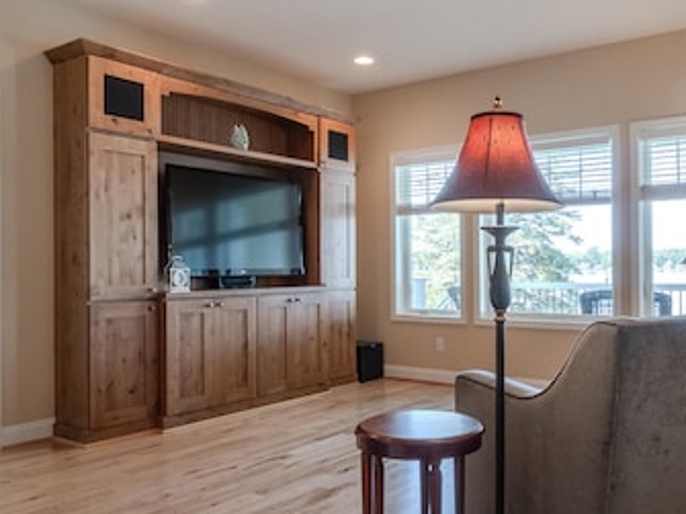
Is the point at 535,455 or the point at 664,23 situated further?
the point at 664,23

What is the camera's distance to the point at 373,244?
21.2ft

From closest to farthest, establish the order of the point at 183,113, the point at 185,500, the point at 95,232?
the point at 185,500
the point at 95,232
the point at 183,113

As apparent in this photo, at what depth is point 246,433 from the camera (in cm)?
429

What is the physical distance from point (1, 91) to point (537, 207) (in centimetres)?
355

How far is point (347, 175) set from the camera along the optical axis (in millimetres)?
6041

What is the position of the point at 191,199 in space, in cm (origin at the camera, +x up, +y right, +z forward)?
(41, -107, 488)

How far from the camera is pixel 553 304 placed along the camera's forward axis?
17.5 ft

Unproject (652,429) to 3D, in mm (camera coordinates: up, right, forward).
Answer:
(-427, 768, 1519)

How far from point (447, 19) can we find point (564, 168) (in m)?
1.65

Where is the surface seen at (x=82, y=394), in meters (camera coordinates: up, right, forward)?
(-0.84, -1.56, 4.17)

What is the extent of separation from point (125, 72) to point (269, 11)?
1021 millimetres

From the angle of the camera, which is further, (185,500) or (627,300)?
(627,300)

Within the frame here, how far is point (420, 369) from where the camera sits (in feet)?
20.0

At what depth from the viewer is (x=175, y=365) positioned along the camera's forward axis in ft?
14.7

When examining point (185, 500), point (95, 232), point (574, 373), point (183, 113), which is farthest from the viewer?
point (183, 113)

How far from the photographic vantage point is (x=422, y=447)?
1767 mm

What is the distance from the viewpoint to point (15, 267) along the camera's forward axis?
424 centimetres

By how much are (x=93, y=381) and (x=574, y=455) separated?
130 inches

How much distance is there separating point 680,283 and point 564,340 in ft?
3.39

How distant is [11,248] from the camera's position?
4.23 meters

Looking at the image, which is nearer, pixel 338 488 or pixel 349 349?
pixel 338 488

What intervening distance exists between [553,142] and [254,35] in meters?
2.54
